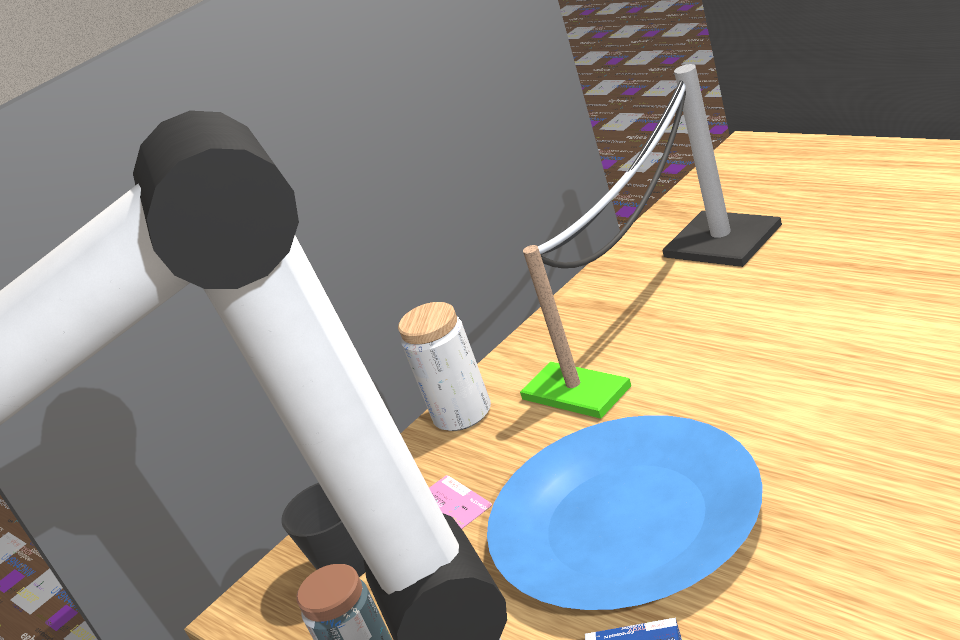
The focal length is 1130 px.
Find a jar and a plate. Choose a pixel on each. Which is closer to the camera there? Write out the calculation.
Jar: pixel (444, 366), depth ≈ 125.2 cm
Plate: pixel (624, 512), depth ≈ 109.7 cm
Compare the depths: 109.7 < 125.2
Closer to the camera: plate
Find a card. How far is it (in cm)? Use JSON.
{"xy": [458, 501], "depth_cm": 119.3}
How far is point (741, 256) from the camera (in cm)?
141.2
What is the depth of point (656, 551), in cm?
104.0
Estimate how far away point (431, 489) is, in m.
1.23
